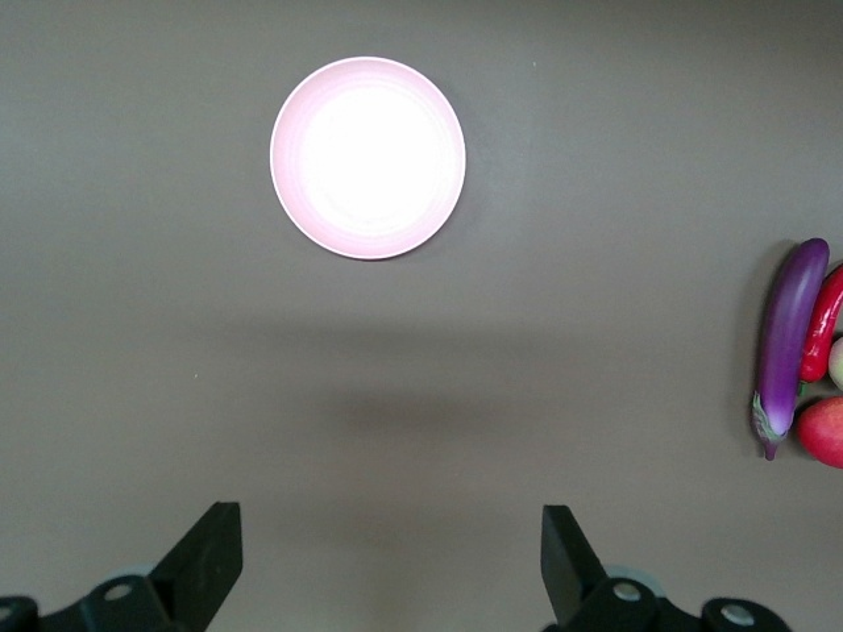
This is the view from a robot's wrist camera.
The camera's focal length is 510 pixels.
From the end effector fingertips to the pink plate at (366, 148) it is 0.438 meters.
